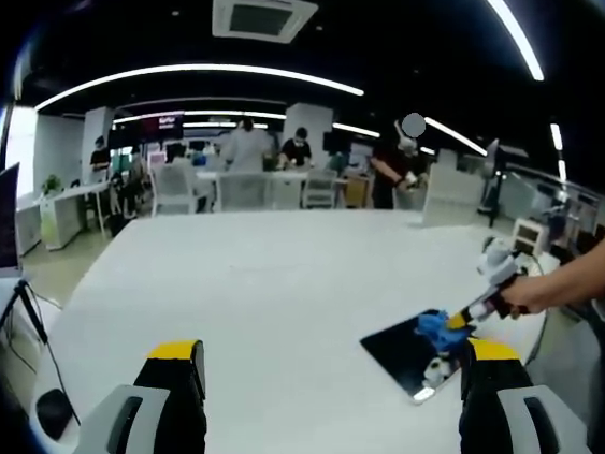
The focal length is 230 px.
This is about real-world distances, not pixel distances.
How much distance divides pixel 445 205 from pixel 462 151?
245.08 inches

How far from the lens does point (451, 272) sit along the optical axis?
2.099 feet

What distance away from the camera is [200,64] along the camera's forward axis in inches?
108.58

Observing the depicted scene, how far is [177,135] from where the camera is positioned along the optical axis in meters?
2.331

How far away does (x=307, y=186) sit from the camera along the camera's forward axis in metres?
3.247

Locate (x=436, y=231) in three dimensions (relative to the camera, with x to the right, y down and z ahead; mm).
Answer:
(754, 16, 1128)

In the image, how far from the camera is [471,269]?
659 millimetres

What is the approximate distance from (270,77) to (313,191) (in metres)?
3.501

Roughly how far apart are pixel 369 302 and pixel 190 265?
0.479 meters

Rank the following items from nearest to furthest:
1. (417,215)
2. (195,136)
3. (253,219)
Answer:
(253,219) → (417,215) → (195,136)

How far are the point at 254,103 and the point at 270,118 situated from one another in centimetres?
67.4

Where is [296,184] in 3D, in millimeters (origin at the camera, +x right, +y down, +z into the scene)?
(-93, -587, 3084)

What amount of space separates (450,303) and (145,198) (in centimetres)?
471.5

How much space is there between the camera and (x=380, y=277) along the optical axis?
592 millimetres

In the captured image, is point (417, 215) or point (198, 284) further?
point (417, 215)

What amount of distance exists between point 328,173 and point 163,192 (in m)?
2.288

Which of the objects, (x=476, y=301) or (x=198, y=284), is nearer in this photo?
(x=476, y=301)

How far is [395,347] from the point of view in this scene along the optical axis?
334 mm

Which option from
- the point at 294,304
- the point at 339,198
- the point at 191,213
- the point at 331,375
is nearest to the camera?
the point at 331,375

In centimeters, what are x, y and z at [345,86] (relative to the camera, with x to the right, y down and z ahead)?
(75.6, -275.8, 377.5)

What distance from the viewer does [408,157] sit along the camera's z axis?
1.615 m

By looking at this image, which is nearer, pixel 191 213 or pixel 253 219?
pixel 253 219

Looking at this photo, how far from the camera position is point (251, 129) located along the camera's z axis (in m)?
2.323
